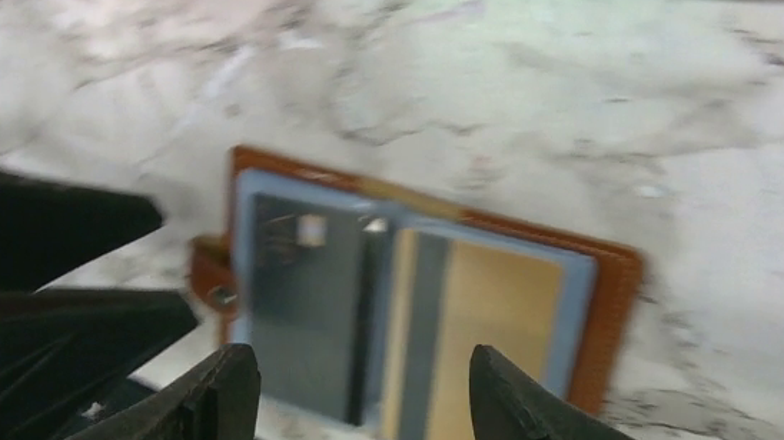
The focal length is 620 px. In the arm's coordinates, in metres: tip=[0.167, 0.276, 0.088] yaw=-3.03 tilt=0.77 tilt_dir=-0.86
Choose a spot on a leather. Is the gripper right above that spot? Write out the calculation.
Leather: pixel (621, 262)
Where the gripper would land: (464, 289)
Gap right in the image: about 0.048 m
Gap up in the image: about 0.013 m
Image right, in the arm's axes = (cos(yaw), sin(yaw)) = (cos(-3.03), sin(-3.03)) = (-0.994, -0.111)
Image up, in the arm's axes = (-sin(yaw), cos(yaw)) = (0.111, -0.994)
Move = gap right * image right + gap up * image up = 0.048 * (-0.994, -0.111) + 0.013 * (0.111, -0.994) = (-0.046, -0.018) m
Target = tip + move = (0.167, 0.276) + (-0.046, -0.018) = (0.121, 0.258) m
Distance to move = sqrt((-0.046)^2 + (-0.018)^2) = 0.049 m
Lined up (within 0.02 m)? 0.049 >= 0.02, so no
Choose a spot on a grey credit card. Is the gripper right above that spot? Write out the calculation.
Grey credit card: pixel (318, 243)
Where the gripper would land: (464, 289)
Gap right in the image: about -0.055 m
Gap up in the image: about 0.011 m
Image right, in the arm's axes = (cos(yaw), sin(yaw)) = (cos(-3.03), sin(-3.03)) = (-0.994, -0.111)
Image up, in the arm's axes = (-sin(yaw), cos(yaw)) = (0.111, -0.994)
Move = gap right * image right + gap up * image up = -0.055 * (-0.994, -0.111) + 0.011 * (0.111, -0.994) = (0.056, -0.005) m
Target = tip + move = (0.167, 0.276) + (0.056, -0.005) = (0.223, 0.271) m
Distance to move = sqrt(0.056^2 + (-0.005)^2) = 0.056 m
Lined up (within 0.02 m)? 0.056 >= 0.02, so no
